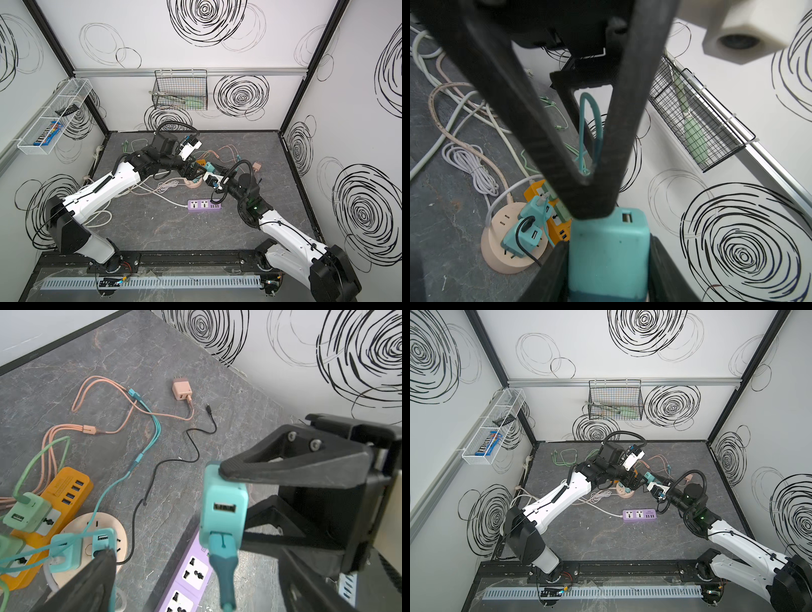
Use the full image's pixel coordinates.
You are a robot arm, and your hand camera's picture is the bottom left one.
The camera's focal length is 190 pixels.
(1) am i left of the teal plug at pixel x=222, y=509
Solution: Yes.
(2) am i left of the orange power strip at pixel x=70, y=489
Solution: No.
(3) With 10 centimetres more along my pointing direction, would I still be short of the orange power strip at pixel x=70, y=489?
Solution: Yes.
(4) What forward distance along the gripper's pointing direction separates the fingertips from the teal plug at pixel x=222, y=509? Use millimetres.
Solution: 21 millimetres.
